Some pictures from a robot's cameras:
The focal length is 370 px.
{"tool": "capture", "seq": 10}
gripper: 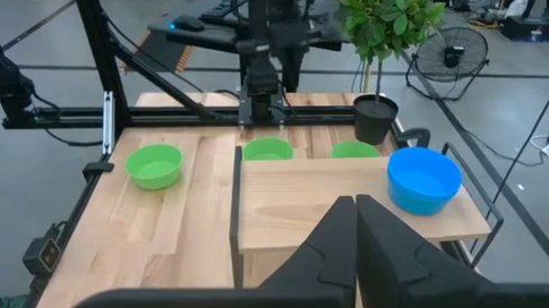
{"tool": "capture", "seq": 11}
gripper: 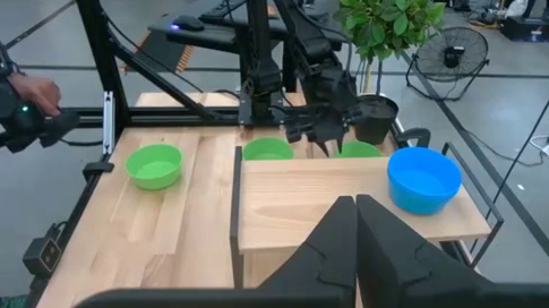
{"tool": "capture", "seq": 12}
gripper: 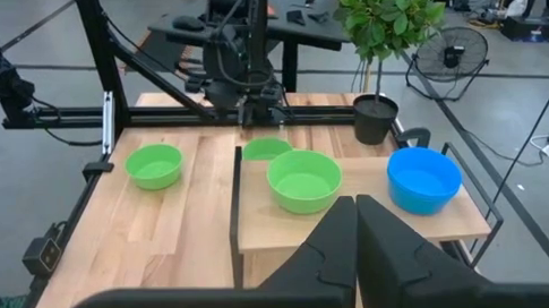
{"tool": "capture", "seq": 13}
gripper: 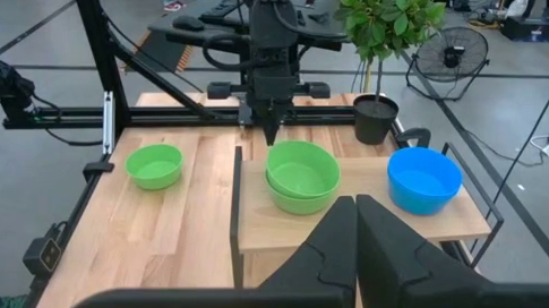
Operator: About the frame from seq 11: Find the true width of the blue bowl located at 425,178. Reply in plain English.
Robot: 0.118 metres or so.
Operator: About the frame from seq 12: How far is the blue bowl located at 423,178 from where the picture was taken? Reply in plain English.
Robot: About 0.626 metres.
